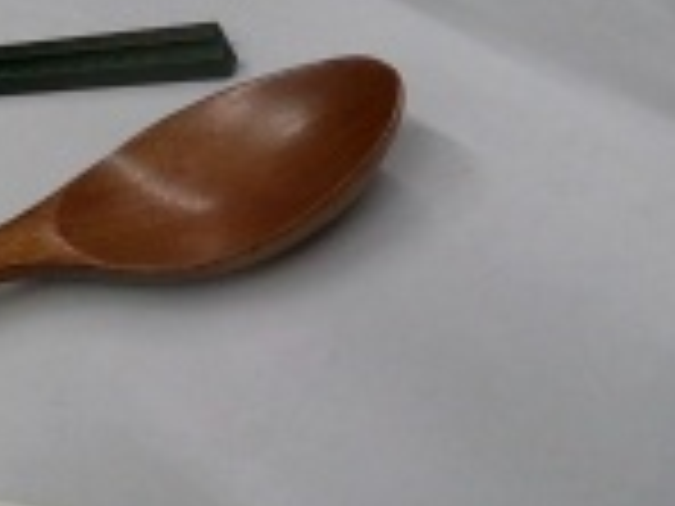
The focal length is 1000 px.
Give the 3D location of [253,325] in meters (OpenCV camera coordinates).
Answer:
(-0.015, 0.013, 0.169)

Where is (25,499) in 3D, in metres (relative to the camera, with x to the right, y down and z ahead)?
(-0.049, 0.038, 0.150)

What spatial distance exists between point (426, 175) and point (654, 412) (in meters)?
0.062

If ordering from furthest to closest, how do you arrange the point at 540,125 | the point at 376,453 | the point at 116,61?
the point at 116,61, the point at 540,125, the point at 376,453

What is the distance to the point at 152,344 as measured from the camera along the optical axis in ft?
0.552

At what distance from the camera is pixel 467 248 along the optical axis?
175mm

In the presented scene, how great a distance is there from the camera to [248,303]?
172mm

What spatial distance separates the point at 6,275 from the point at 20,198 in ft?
0.098

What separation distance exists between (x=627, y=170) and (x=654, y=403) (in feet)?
0.161

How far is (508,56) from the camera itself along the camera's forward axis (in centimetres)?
20.7

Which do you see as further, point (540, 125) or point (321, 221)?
point (540, 125)

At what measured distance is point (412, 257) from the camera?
0.573 ft

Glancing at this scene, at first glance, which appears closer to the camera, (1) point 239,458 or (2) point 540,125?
(1) point 239,458

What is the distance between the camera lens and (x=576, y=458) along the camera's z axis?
14.6cm

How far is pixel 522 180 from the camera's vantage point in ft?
0.604

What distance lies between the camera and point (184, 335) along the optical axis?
16.9 cm

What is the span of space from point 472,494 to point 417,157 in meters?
0.071

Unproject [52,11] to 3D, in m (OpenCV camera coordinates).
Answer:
(-0.069, -0.059, 0.239)

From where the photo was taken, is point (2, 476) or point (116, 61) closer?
point (2, 476)

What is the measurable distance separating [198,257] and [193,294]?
0.011 meters

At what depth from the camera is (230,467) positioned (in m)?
0.151

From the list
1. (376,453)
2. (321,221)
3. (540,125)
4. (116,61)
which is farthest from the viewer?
(116,61)

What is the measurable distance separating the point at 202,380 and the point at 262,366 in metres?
0.010
